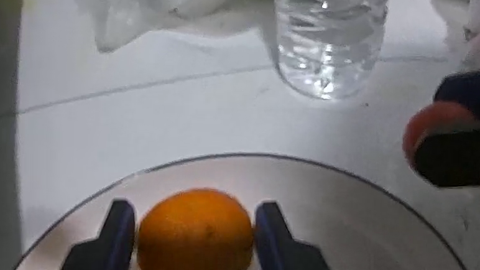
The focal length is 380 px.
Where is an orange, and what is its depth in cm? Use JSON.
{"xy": [195, 239], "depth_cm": 10.8}
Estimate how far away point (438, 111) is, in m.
0.098
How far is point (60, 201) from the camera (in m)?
0.189
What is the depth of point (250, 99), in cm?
22.3
